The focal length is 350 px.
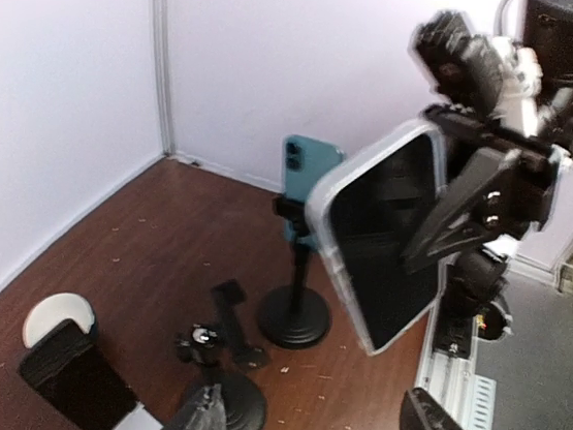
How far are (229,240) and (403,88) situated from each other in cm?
42.9

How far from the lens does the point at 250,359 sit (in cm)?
24.6

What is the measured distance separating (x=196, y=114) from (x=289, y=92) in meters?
0.269

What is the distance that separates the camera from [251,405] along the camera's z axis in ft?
1.285

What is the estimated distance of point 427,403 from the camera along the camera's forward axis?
7.3cm

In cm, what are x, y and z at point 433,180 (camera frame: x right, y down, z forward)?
(7.4, -1.8, 16.6)

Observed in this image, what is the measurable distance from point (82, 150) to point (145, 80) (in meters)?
0.233

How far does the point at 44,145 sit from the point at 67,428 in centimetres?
49.7

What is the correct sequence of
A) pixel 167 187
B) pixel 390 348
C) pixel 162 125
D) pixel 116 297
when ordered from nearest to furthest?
1. pixel 390 348
2. pixel 116 297
3. pixel 167 187
4. pixel 162 125

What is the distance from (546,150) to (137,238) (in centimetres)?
64.5

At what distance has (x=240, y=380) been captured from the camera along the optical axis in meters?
0.419

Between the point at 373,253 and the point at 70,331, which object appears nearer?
the point at 373,253

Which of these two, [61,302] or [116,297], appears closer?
[61,302]

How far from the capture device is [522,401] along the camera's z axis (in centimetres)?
39.5

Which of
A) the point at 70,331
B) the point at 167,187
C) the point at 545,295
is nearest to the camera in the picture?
the point at 70,331

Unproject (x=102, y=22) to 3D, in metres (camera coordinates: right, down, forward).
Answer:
(-0.381, -0.394, 0.574)

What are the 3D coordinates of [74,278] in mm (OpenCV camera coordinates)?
(-379, 109, 536)

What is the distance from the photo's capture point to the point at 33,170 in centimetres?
54.3

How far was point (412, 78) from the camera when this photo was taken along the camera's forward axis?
0.569 m

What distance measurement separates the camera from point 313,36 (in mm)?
607

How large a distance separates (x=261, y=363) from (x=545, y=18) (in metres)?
0.314

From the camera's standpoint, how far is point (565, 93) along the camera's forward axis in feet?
0.570

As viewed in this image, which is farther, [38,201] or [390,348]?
[38,201]
